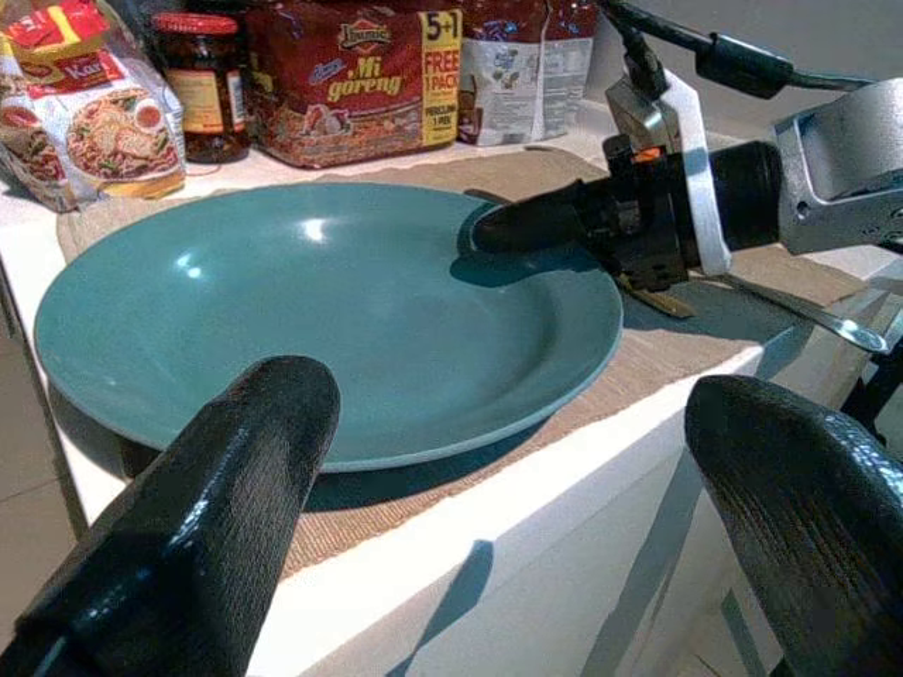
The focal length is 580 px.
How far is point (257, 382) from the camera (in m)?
0.087
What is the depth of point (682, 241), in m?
0.257
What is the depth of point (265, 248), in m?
0.303
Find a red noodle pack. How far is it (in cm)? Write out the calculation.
Pixel: (350, 79)
Opposite edges: (246, 84), (457, 84)
Apparent size = 457 - 246 = 211 px
Physical size ≈ 18.4 cm
Distance = focal length * physical size / apparent size = 580 * 18.4 / 211 = 50.6 cm
